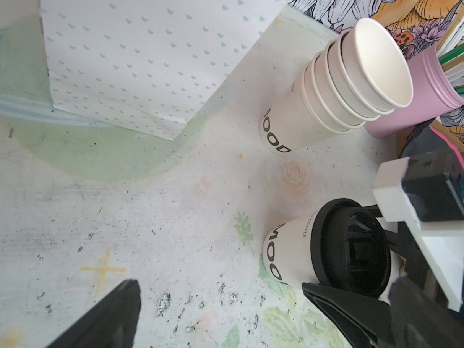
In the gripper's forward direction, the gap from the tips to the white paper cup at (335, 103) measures 19 cm.
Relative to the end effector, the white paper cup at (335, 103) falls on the right.
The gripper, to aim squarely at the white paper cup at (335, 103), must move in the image up.
